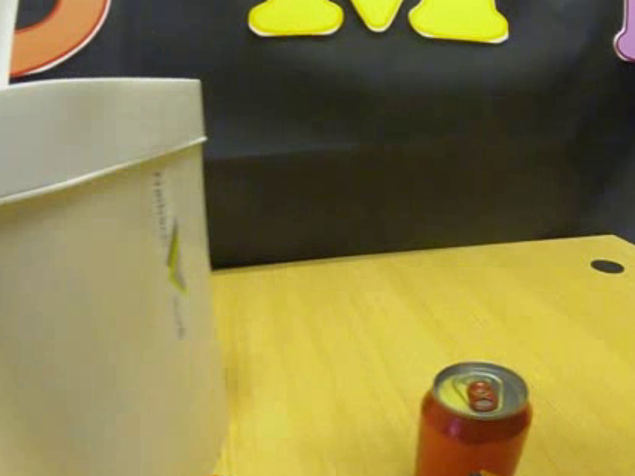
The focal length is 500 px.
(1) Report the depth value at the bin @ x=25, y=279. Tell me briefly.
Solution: The bin @ x=25, y=279 sits about 6.1 inches away.
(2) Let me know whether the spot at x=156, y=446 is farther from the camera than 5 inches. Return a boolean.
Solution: true
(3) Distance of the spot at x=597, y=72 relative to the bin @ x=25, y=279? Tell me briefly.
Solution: 29.8 inches
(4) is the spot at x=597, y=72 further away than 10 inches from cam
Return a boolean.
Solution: true
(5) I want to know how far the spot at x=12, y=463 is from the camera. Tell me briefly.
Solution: The depth is 7.1 inches.
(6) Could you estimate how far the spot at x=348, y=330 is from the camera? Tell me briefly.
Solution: Approximately 19.5 inches.
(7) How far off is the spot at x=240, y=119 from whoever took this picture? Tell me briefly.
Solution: About 22.0 inches.
